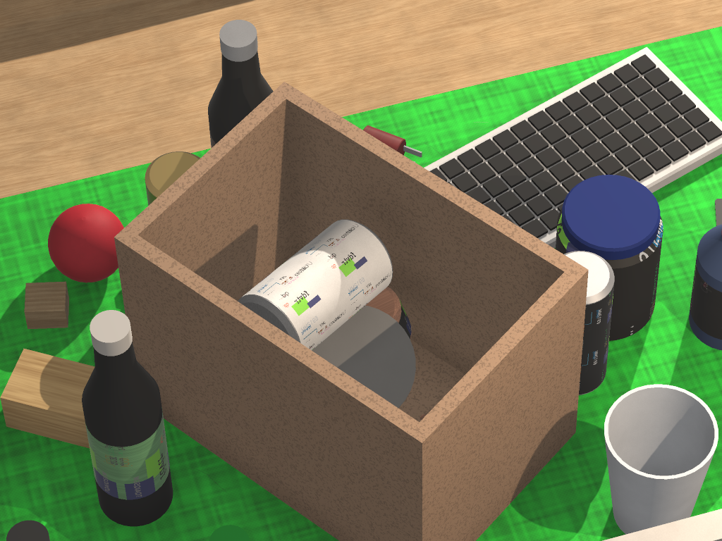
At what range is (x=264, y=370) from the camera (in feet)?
6.884

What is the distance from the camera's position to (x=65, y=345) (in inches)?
91.82

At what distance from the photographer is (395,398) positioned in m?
2.192

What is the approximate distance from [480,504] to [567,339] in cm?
15.0

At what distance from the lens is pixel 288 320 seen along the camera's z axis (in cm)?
211.3

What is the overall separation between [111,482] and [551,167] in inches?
19.84

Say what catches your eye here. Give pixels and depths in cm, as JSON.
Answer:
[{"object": "block", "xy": [46, 305], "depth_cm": 232.6}, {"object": "cup", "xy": [657, 447], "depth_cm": 220.9}]

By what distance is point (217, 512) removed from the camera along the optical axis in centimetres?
223.0

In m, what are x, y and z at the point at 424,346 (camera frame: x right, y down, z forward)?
(0.052, 0.064, 2.319)

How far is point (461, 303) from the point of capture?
2.229m

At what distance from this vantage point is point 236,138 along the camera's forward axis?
2.178m

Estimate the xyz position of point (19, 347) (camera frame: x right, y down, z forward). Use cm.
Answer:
(-28.6, 6.5, 233.2)

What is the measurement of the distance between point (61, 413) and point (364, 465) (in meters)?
0.286

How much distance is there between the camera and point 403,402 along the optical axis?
2288mm

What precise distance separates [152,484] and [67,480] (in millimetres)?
98

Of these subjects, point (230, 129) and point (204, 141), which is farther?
point (204, 141)

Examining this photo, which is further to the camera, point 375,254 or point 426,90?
point 426,90

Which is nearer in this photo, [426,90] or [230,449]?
[230,449]
